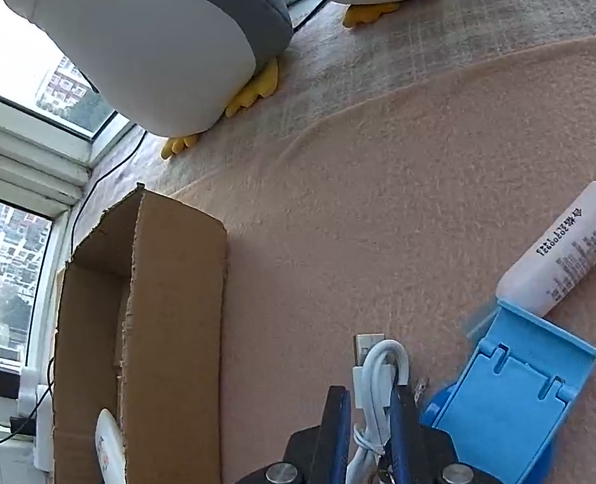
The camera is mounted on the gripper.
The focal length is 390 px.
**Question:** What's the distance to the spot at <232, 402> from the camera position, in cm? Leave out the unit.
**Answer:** 20.4

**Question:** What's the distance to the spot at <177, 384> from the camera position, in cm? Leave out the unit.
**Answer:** 18.6

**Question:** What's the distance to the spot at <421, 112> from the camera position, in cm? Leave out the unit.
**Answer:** 18.3

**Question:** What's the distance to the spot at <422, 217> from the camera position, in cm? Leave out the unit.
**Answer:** 16.3

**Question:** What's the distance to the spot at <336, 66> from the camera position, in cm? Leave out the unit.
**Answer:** 24.7

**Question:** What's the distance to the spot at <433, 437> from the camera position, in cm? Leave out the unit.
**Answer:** 8.3

